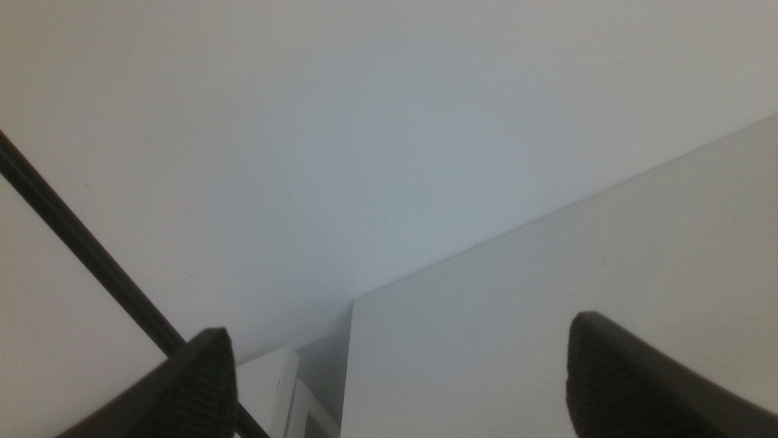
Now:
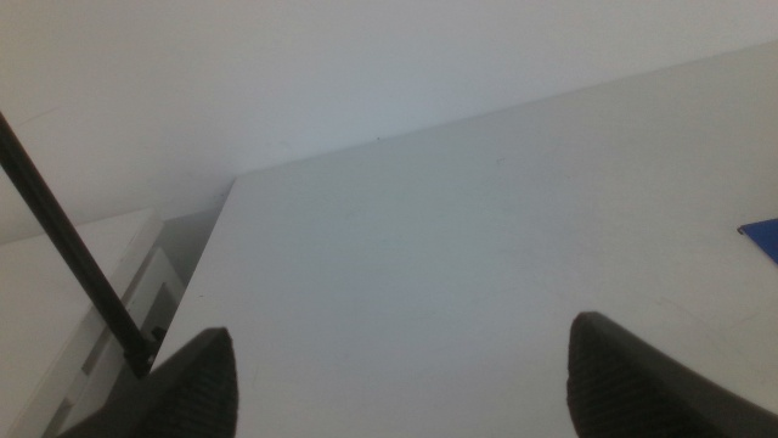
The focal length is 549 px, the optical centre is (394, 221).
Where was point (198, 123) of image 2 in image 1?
[314, 262]
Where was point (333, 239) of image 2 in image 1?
[463, 369]
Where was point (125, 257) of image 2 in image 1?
[277, 403]
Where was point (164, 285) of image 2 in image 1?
[309, 413]
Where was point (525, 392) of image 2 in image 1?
out of view
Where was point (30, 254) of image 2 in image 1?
hidden
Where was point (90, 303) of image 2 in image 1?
out of view
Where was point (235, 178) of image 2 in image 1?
[352, 301]
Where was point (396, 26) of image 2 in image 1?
[476, 145]
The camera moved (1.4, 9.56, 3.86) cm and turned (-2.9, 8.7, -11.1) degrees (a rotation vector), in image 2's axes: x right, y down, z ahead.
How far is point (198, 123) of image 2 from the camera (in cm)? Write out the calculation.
Match in image 1: (314, 262)
Lens distortion: small
Without the rotation = (314, 262) rotated by (2.9, -8.7, 11.1) degrees = (223, 210)
Parallax in y = 210 - 123 = 87 px
Pixels from centre = 210 - 221 = -11 px
Depth = (focal length × move down - pixels from centre × move ahead) / parallax = (549 × 9.56 - (-11) × 3.86) / 87 = (5248.44 - (-42.46)) / 87 = 5290.9 / 87 = 60.8 cm
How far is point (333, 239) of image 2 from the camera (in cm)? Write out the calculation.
Match in image 1: (463, 369)
Lens distortion: small
Without the rotation = (463, 369) rotated by (2.9, -8.7, 11.1) degrees = (353, 342)
Parallax in y = 342 - 239 = 103 px
Pixels from centre = 342 - 221 = 121 px
Depth = (focal length × move down - pixels from centre × move ahead) / parallax = (549 × 9.56 - 121 × 3.86) / 103 = (5248.44 - 467.06) / 103 = 4781.38 / 103 = 46.4 cm
